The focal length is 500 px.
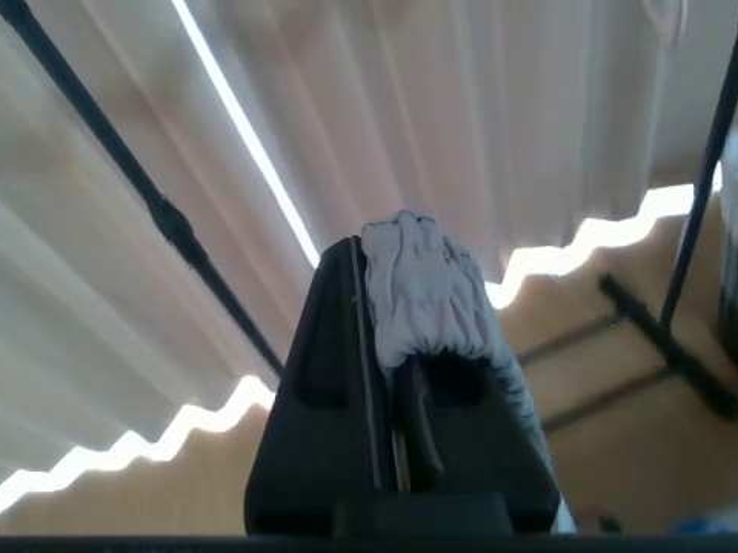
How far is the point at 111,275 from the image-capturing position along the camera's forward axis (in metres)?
0.91

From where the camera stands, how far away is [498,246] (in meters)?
1.25

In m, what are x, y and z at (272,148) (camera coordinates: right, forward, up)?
(-0.167, 0.858, 0.222)

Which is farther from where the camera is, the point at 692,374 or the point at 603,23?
the point at 692,374

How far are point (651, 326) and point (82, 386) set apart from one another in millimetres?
1332

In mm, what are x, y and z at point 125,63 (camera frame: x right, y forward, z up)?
(-344, 682, 301)

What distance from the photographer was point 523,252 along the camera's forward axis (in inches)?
51.46

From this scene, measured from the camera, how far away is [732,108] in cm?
80.8

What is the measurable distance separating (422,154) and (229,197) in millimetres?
372

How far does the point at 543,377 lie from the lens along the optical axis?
122.8cm

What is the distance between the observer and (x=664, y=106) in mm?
1088

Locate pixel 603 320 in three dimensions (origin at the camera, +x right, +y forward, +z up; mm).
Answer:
(571, 1272, -107)

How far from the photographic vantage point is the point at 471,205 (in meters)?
1.11

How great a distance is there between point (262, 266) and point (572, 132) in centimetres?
69.7

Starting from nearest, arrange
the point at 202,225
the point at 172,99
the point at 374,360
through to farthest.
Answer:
the point at 374,360 < the point at 172,99 < the point at 202,225

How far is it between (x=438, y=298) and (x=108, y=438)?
1.46m

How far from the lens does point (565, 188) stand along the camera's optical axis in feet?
3.86

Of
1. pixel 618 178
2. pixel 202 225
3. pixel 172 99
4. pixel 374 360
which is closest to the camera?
pixel 374 360

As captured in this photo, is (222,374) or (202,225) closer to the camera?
(202,225)

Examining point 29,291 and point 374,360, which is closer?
point 374,360

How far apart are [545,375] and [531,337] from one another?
4.25 inches

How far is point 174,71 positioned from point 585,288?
109.6 cm

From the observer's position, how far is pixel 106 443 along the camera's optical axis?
51.72 inches
